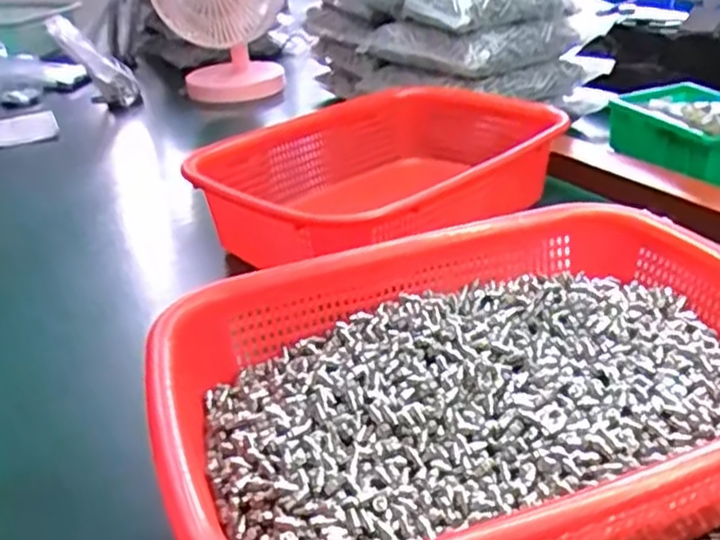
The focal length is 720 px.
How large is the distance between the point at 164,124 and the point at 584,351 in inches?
34.30

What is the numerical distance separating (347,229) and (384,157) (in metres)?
0.268

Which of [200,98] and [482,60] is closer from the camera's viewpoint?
[482,60]

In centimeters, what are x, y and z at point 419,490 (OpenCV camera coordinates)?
(2.4, 9.0, 29.2)

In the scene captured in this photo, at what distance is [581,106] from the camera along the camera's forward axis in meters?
0.787

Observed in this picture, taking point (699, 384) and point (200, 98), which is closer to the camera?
point (699, 384)

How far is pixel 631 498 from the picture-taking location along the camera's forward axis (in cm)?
23.1

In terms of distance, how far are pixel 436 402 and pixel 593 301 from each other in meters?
0.118

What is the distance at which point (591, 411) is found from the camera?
1.013 feet

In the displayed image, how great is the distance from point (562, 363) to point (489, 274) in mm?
92

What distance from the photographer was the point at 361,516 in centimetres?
27.7

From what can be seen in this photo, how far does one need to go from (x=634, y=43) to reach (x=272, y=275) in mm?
731

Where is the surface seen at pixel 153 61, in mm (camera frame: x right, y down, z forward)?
(-365, -369, 1292)

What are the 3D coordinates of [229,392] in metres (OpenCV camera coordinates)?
(-0.065, 0.061, 0.363)

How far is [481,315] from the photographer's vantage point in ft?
1.269

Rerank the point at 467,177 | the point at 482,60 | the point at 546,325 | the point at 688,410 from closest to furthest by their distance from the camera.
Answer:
the point at 688,410, the point at 546,325, the point at 467,177, the point at 482,60

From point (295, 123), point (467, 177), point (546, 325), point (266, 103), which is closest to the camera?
point (546, 325)

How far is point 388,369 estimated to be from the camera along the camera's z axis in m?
0.351

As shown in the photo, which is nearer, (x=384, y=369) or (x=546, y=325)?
(x=384, y=369)

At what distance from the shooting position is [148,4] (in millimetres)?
1231

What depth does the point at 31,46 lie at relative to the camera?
1.163 meters

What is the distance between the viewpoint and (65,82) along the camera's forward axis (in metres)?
1.142

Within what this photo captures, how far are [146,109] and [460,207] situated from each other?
2.247ft
